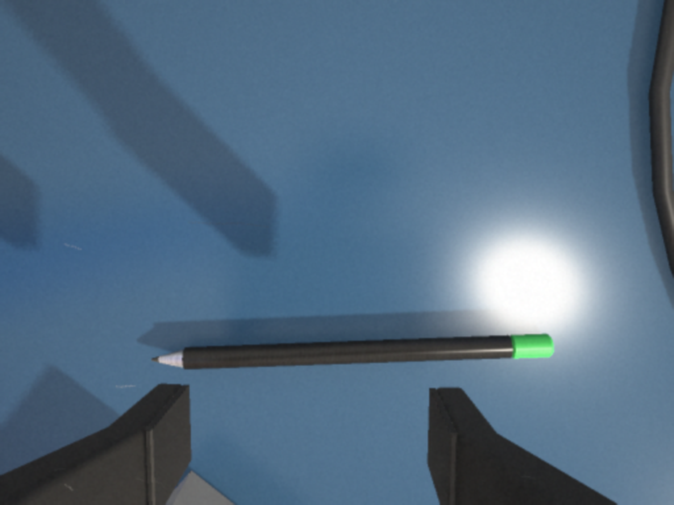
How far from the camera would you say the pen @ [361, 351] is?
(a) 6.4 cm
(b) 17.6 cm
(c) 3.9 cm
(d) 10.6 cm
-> b
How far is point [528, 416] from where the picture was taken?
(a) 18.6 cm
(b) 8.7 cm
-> a
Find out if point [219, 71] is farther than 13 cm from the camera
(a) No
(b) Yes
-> b
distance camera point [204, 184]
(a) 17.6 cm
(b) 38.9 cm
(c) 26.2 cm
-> a
